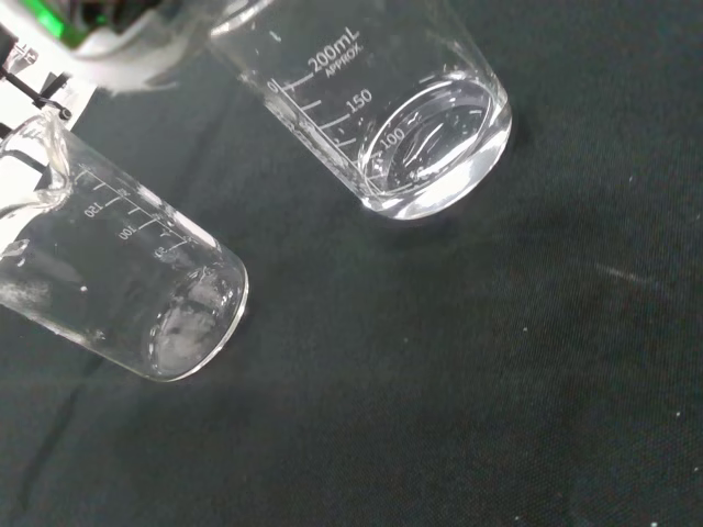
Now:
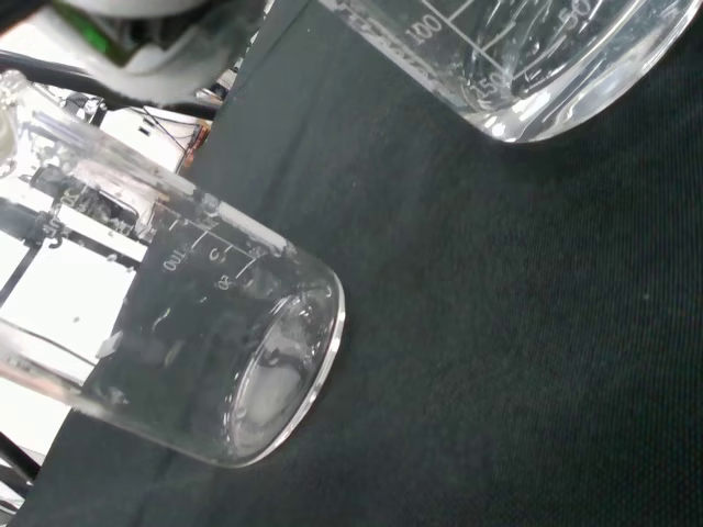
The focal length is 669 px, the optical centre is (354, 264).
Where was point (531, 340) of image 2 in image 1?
[361, 344]
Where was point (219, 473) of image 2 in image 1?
[140, 384]
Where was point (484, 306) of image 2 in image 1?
[340, 317]
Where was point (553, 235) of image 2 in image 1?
[383, 287]
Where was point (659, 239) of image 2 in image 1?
[430, 308]
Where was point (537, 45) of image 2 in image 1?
[396, 177]
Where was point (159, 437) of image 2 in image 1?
[115, 359]
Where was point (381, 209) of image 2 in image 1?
[282, 224]
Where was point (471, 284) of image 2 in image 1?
[335, 301]
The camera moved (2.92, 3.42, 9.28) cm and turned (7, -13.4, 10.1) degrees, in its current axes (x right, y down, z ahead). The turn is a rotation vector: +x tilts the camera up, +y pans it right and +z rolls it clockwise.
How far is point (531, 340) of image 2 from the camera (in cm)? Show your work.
Match in image 1: (361, 344)
Lens distortion: small
Without the rotation = (361, 344) rotated by (-7, 13.4, -10.1) degrees = (545, 416)
Shift in y = 416 - 340 = 76 px
Pixels from centre = 416 - 264 = 152 px
Depth = (focal length · move down - pixels from centre · move ahead) / shift = (669 · 3.42 - 152 · 9.28) / 76 = (2287.98 - 1410.56) / 76 = 877.42 / 76 = 11.5 cm
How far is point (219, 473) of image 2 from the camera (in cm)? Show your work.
Match in image 1: (140, 384)
Lens distortion: small
Without the rotation = (140, 384) rotated by (-7, 13.4, -10.1) degrees = (329, 486)
Shift in x = 329 - 219 = 110 px
Pixels from centre = 329 - 354 = -25 px
Depth = (focal length · move right - pixels from centre · move ahead) / shift = (669 · 2.92 - (-25) · 9.28) / 110 = (1953.48 - (-232)) / 110 = 2185.48 / 110 = 19.9 cm
